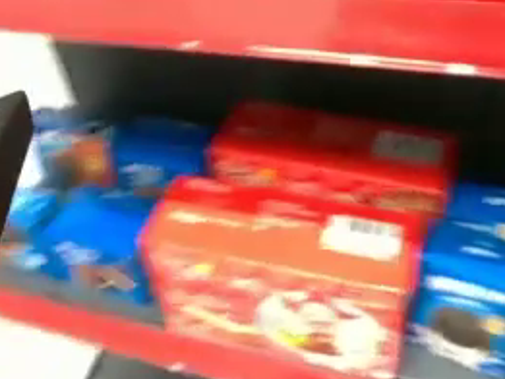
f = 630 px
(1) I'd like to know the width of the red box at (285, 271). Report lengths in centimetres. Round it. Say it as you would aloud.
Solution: nineteen centimetres
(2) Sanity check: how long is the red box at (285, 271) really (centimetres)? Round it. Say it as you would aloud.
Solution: twenty-nine centimetres
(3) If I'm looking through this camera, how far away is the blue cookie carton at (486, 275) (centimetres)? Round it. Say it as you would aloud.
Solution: sixty-one centimetres
